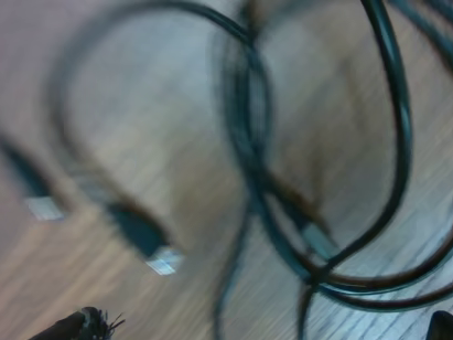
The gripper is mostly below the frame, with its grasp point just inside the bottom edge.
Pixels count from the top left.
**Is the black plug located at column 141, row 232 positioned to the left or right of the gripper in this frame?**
Easy: left.

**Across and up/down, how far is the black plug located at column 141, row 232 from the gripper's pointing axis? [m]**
Shift 0.073m left and 0.029m down.

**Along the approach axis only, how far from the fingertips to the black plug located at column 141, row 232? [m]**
About 0.099m.

